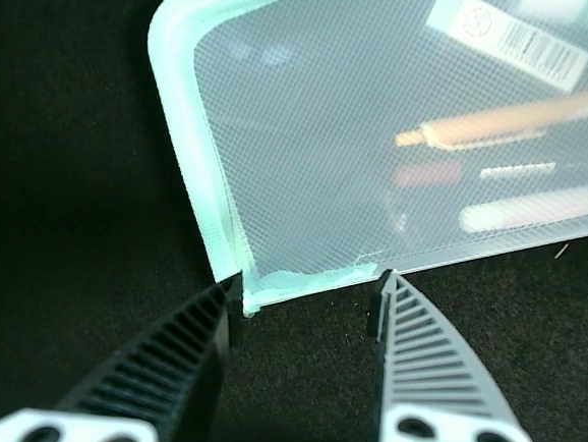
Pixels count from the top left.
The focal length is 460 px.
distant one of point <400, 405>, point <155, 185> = Point <155, 185>.
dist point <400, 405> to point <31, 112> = 7.2 in.
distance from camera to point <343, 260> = 7.5 in.
